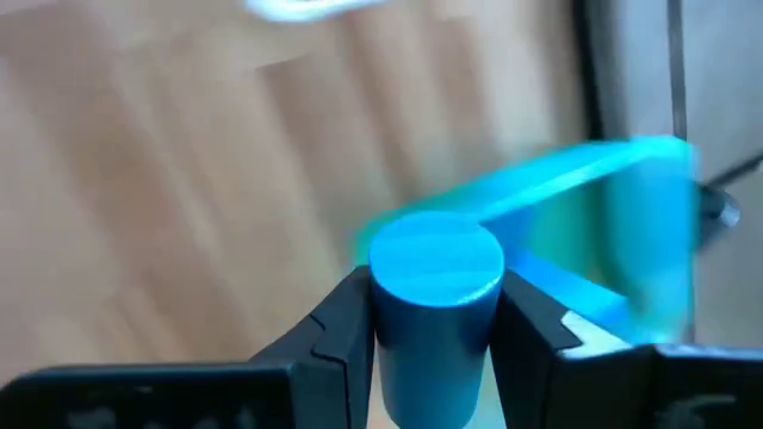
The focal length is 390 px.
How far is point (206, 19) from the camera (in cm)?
17.0
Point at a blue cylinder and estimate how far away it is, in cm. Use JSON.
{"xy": [435, 255], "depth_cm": 8.7}
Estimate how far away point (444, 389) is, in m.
0.09
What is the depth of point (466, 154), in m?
0.23
